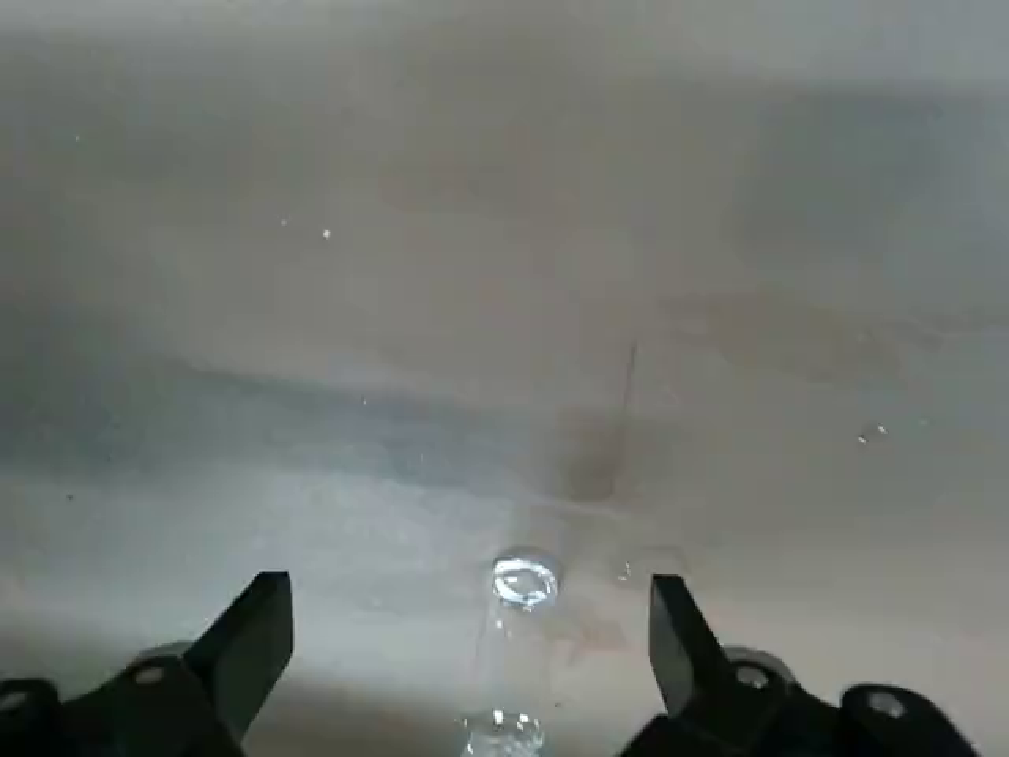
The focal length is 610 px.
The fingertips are 59mm off the work surface.
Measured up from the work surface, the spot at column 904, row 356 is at 0mm.
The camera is 160mm above the work surface.
